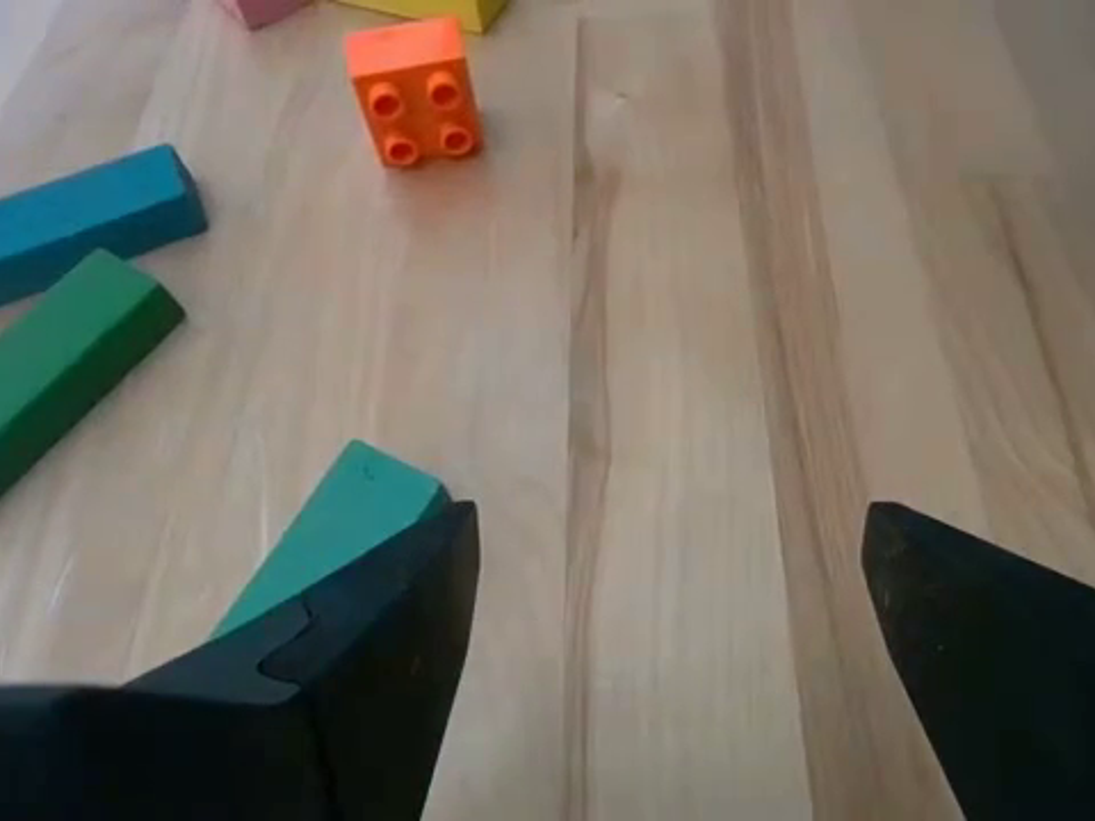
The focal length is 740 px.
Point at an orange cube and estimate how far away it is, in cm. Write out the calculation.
Location: (402, 58)
Endpoints: (360, 104), (470, 82)
Apparent size = sqrt((470 - 360)**2 + (104 - 82)**2) = 112 px
True size ~ 3.0 cm
Depth = focal length * true size / apparent size = 740 * 3.0 / 112 = 19.8 cm
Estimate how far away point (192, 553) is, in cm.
16.4
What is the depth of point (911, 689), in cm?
9.2
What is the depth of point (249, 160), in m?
0.22
